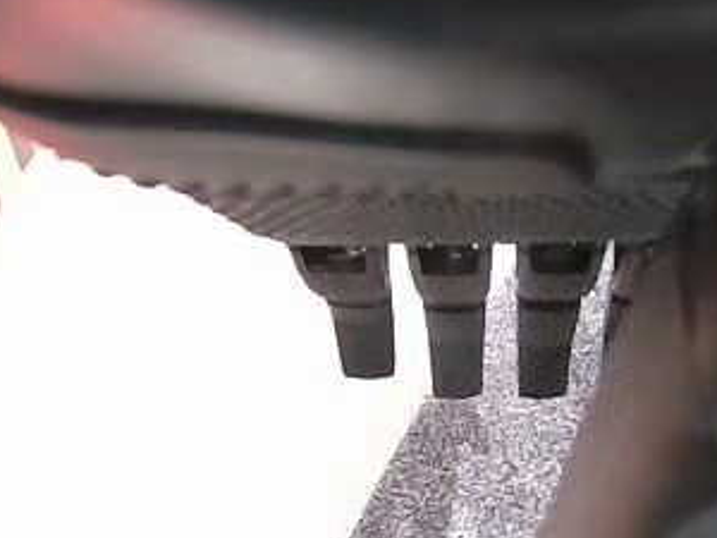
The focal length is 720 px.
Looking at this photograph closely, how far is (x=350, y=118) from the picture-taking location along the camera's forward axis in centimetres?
5.2

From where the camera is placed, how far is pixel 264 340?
0.654m

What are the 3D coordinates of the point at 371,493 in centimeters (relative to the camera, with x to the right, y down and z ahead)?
(0.8, 18.6, 59.0)

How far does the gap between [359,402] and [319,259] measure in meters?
0.470

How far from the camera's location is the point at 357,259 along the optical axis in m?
0.163

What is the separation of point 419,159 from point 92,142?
0.023 meters

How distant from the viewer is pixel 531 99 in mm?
48

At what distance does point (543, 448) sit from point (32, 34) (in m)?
0.581

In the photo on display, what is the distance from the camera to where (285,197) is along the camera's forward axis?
0.272 feet

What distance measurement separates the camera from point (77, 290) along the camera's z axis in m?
0.695

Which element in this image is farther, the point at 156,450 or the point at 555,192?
the point at 156,450

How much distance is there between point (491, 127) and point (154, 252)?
0.673 m

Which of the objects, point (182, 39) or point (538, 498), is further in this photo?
point (538, 498)

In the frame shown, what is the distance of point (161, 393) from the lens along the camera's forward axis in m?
0.649

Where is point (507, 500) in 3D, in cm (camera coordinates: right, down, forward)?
(12.0, 19.2, 56.9)

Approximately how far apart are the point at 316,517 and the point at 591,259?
1.622 feet

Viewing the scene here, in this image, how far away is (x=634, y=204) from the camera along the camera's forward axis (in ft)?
0.208

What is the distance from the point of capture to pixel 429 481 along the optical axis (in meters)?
0.586

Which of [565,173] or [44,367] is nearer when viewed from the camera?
[565,173]

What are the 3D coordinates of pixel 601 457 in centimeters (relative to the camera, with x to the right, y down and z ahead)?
(2.3, 1.8, 6.6)
